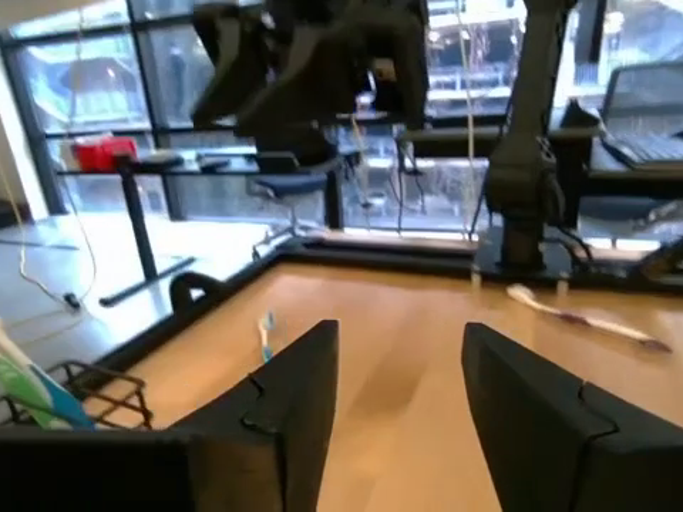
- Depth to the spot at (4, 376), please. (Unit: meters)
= 0.247
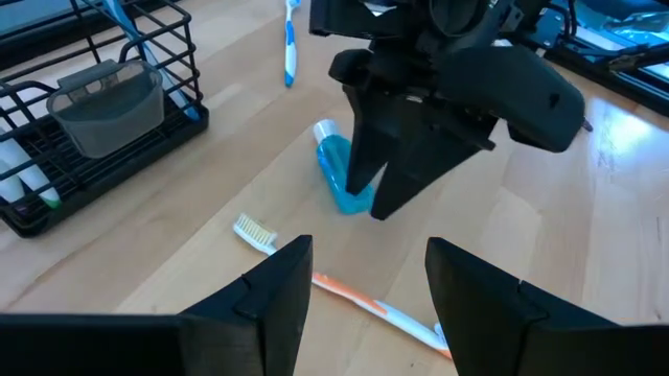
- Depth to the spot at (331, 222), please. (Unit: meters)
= 0.275
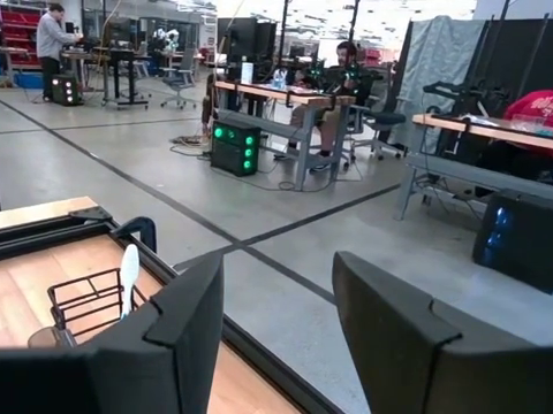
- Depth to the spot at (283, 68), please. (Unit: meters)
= 3.592
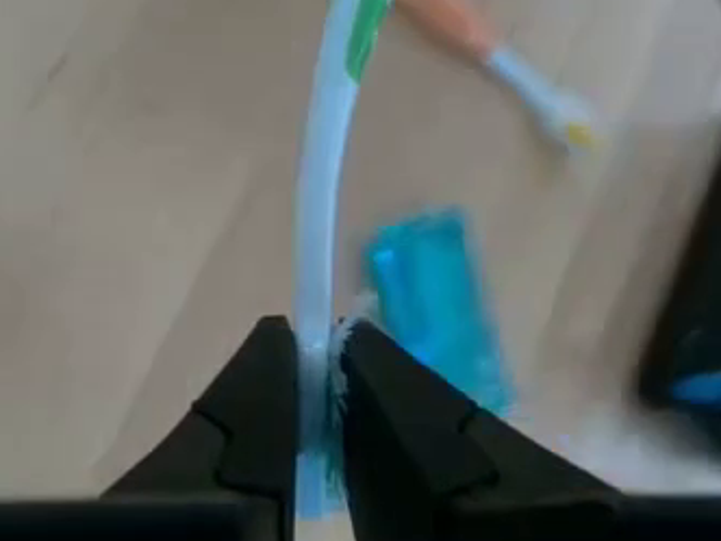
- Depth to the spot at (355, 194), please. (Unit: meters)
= 0.213
